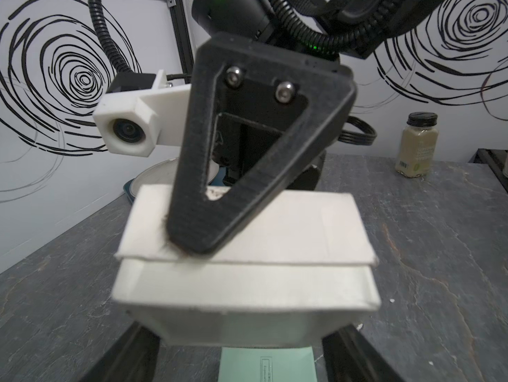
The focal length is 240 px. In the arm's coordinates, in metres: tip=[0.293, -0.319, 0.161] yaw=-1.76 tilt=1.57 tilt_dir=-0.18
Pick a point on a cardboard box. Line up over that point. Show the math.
Cardboard box: pixel (246, 288)
Where the gripper would land: (242, 312)
Gap right in the picture ≈ 0.005 m
Gap up in the picture ≈ -0.017 m, after correcting for the viewing angle (in raw pixels, the point is above the landing spot)
Picture right, in the arm's axes = (cos(yaw), sin(yaw)) = (cos(-1.76), sin(-1.76)) = (-0.188, -0.982)
Picture up, in the arm's axes = (-sin(yaw), cos(yaw)) = (0.982, -0.188)
Move = gap right × picture right + gap up × picture up = 0.005 × (-0.188, -0.982) + (-0.017) × (0.982, -0.188) = (-0.018, -0.002) m
Goal = tip + move = (0.293, -0.319) + (-0.018, -0.002) = (0.275, -0.321) m
Distance to move = √((-0.018)² + (-0.002)²) = 0.018 m
Already lined up (within 0.02 m)? 0.018 < 0.02, so yes
